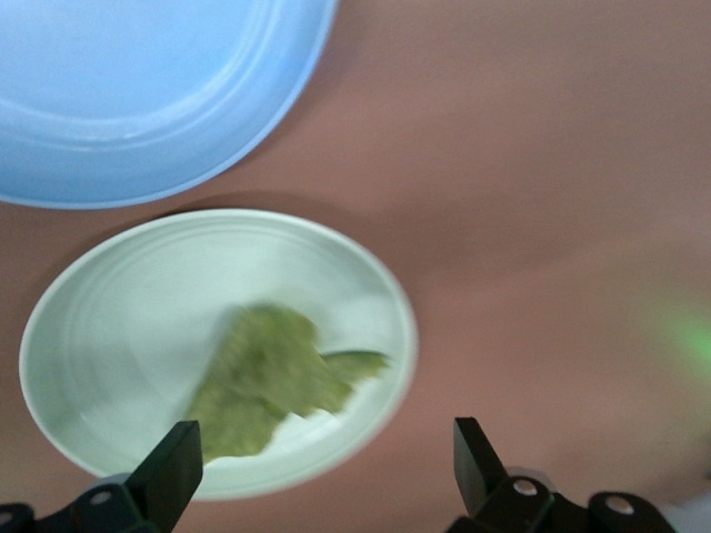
If the gripper were to line up with the blue plate at (131, 99), would it shift left or right? Reply in plain English.
The blue plate at (131, 99) is positioned to the gripper's left.

Along the gripper's pointing direction, how far is the fingertip plane from the blue plate at (131, 99)? Reply in plain English.
Measured along the approach axis, the fingertips are short of the blue plate at (131, 99) by 0.02 metres.

Homework: in the wrist camera image, how far above or below the gripper axis is the blue plate at (131, 99)? Reply in plain English.
In the gripper's frame, the blue plate at (131, 99) sits relative to its pointing line, up or down, at 0.13 metres up.

